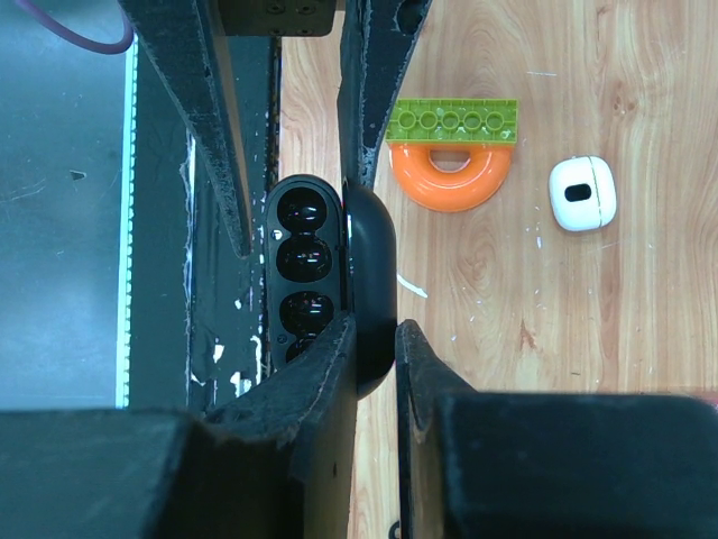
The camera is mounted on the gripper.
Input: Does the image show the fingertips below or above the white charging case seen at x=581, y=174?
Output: In the image, the fingertips are below the white charging case seen at x=581, y=174.
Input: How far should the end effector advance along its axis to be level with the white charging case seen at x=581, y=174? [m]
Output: About 0.19 m along the axis.
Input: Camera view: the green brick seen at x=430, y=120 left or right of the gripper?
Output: I'd say right.
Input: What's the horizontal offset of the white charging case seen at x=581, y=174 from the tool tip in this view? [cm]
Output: About 14 cm to the right, I think.
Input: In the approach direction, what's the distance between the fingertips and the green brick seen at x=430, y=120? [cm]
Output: 23 cm in the pointing direction.
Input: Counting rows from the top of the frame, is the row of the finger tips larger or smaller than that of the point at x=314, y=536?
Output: The row number is smaller for the finger tips.
